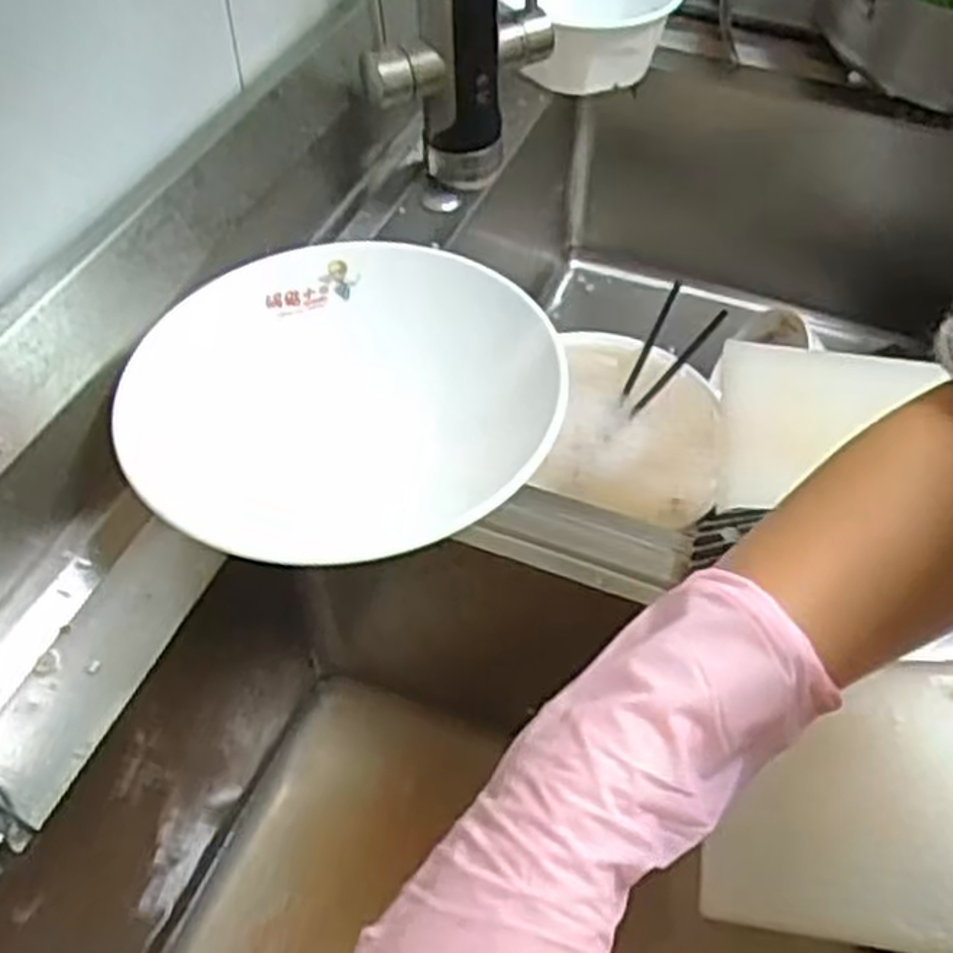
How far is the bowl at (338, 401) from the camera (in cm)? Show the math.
Edge pixels: (111, 401), (568, 401)
Physical size ≈ 24.0 cm
Size in the image = 568 - 111 = 457 px
Focal length ≈ 1010 px
Depth = focal length × physical size / size in the image = 1010 × 24.0 / 457 = 53.0 cm
